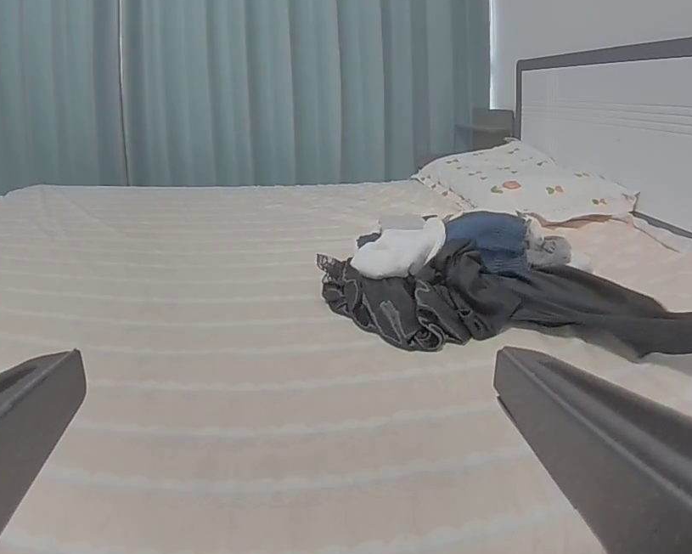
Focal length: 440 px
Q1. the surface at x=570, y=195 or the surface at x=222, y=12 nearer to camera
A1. The surface at x=570, y=195

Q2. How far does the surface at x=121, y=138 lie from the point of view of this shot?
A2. 1.745m

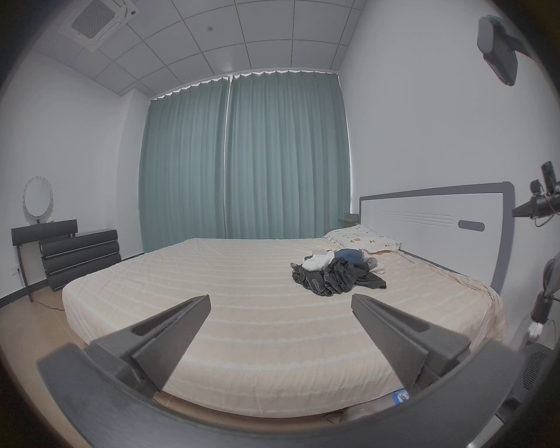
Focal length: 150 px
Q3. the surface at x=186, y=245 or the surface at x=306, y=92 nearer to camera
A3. The surface at x=186, y=245

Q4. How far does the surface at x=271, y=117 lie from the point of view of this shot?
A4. 1.797m

